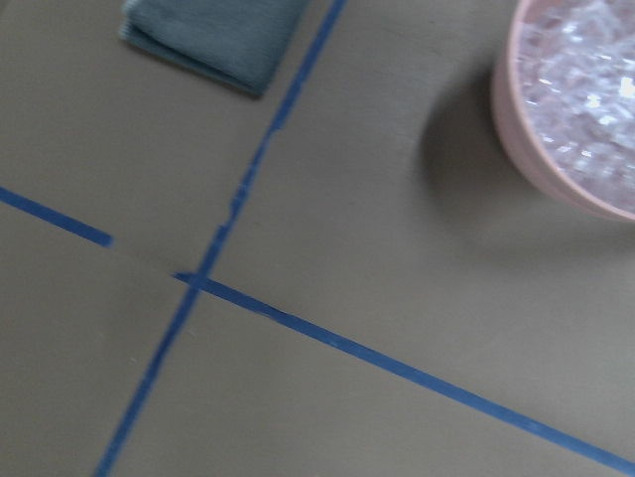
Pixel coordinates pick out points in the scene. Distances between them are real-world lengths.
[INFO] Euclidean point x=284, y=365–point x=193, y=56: 24.0 centimeters
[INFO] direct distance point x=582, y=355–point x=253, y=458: 26.0 centimeters
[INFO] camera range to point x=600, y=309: 35.6 centimeters
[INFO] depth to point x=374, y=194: 35.5 centimeters
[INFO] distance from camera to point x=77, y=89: 35.1 centimeters
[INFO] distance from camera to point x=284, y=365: 33.9 centimeters
